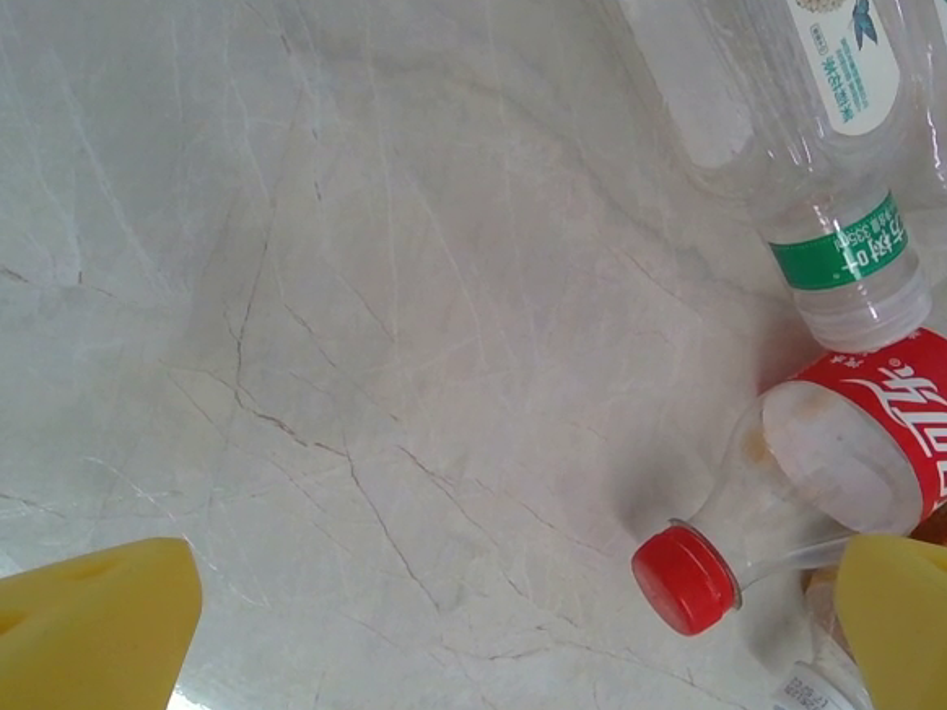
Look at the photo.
For the red-capped cola bottle near [855, 450], what's the left/right correction for the gripper? -> 0.106 m right
What's the approach-axis offset to the red-capped cola bottle near [855, 450] from the fingertips? -> approx. 0.092 m
